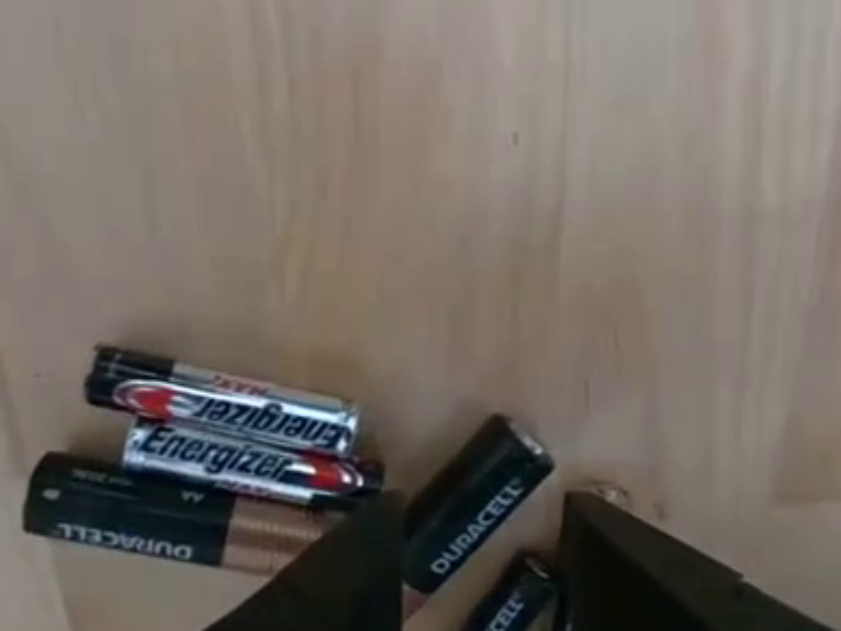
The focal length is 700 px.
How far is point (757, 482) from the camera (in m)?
0.138
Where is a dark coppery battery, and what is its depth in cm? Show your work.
Pixel: (98, 506)
Edge pixels: (167, 559), (183, 485)
Size in the image = √((183 − 167)² + (559 − 485)²) = 76 px
Actual size ≈ 1.3 cm
Distance = focal length × actual size / size in the image = 700 × 1.3 / 76 = 12.0 cm
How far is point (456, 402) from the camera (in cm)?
12.6
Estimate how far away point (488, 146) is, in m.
0.110
